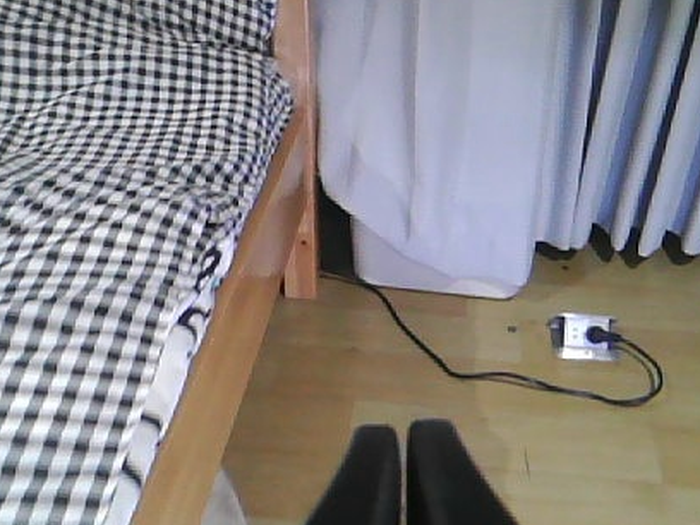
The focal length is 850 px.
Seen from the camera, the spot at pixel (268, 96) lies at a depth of 4.1 feet.
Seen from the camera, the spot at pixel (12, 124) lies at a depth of 3.7 feet.
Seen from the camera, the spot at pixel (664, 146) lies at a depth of 5.4 feet.
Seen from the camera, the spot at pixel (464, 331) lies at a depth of 5.3 feet.
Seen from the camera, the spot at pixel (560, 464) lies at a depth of 4.4 feet.
